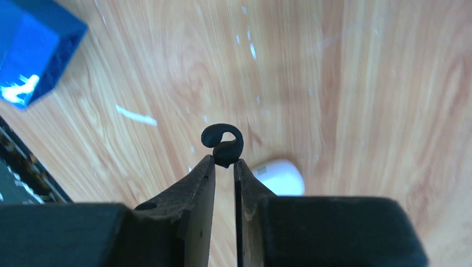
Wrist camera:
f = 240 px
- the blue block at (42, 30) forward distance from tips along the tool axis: 4cm
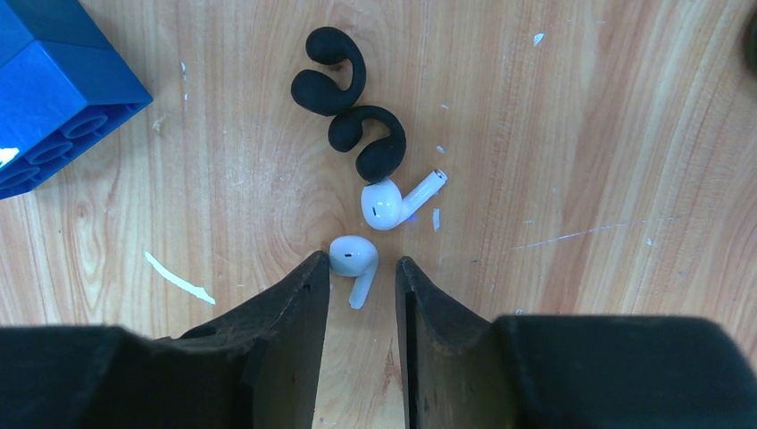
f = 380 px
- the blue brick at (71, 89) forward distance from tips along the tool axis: 1cm
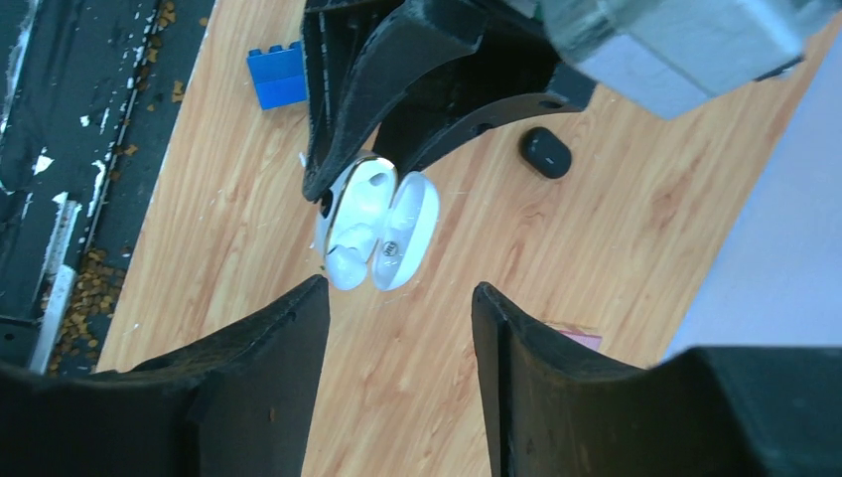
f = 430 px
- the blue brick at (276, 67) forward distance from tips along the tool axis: 22cm
